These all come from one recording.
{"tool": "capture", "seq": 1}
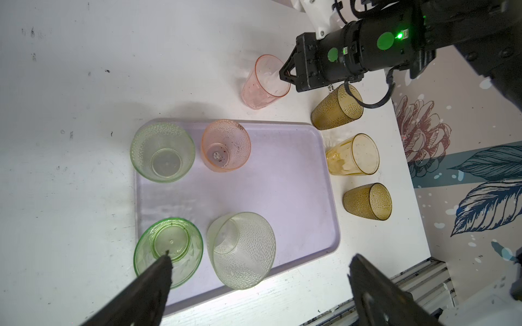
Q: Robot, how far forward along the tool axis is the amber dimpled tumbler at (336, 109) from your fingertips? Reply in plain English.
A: Along the tool axis, the amber dimpled tumbler at (336, 109) sits beyond the tool tip by 313mm.
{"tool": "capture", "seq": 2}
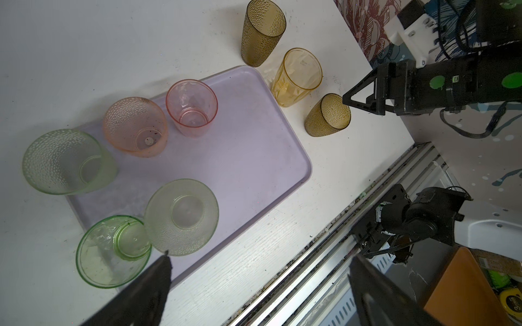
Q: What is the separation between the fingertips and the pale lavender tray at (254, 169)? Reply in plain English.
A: The pale lavender tray at (254, 169) lies roughly 274mm from the fingertips.
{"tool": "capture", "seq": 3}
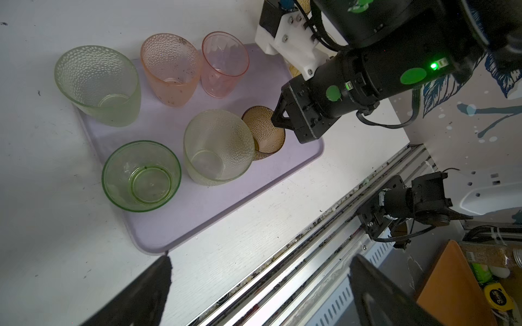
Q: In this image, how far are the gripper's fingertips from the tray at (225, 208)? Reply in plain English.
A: The tray at (225, 208) lies roughly 217mm from the fingertips.
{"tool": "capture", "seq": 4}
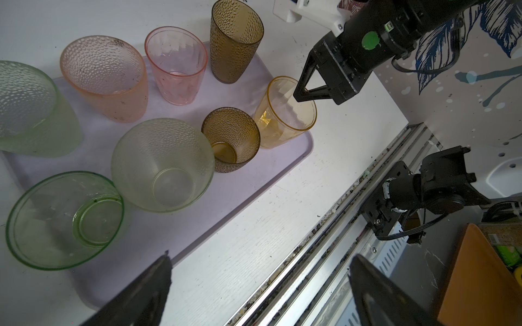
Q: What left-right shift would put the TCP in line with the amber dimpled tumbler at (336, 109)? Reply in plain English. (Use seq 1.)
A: The side offset from the fingertips to the amber dimpled tumbler at (336, 109) works out to 160mm right.
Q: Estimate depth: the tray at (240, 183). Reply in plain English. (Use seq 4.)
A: The tray at (240, 183) is at a depth of 294mm.
